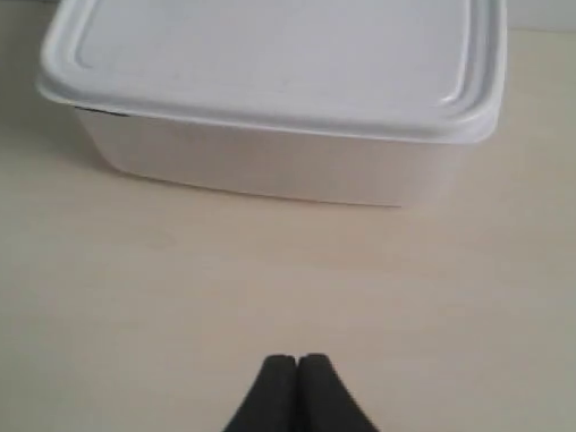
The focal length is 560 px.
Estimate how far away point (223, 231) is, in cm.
27.9
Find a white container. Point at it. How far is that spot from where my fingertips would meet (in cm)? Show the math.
Where the fingertips would meet: pixel (298, 396), depth ~ 12.0 cm
White container: pixel (349, 96), depth ~ 23.2 cm
Forward = object depth - fingertip depth = 23.2 - 12.0 = 11.2 cm
Right of the fingertips ~ 2.3 cm
Down from the fingertips ~ -9.3 cm
Distance = sqrt(forward**2 + right**2 + down**2) = sqrt(11.2**2 + 2.3**2 + (-9.3)**2) = 14.7 cm
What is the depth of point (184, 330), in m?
0.253
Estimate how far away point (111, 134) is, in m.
0.261
